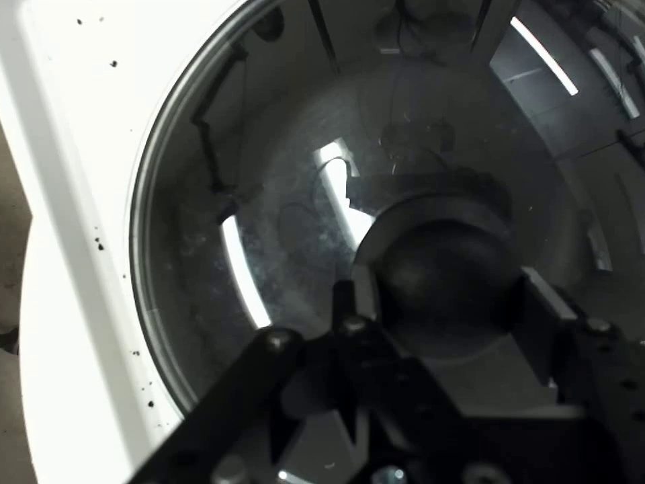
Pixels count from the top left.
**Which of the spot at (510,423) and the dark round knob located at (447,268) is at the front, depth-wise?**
The spot at (510,423).

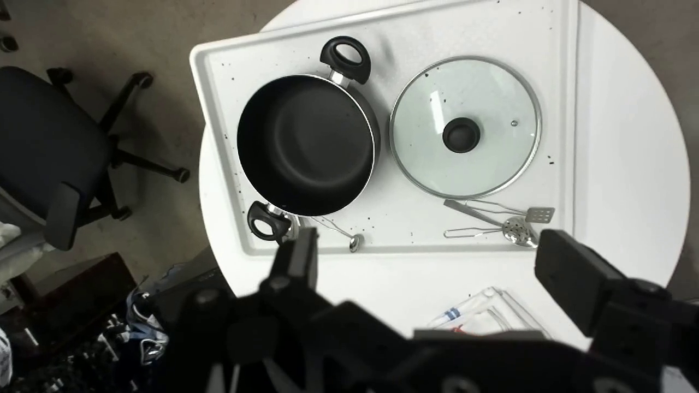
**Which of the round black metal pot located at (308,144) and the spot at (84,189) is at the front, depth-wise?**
The round black metal pot located at (308,144).

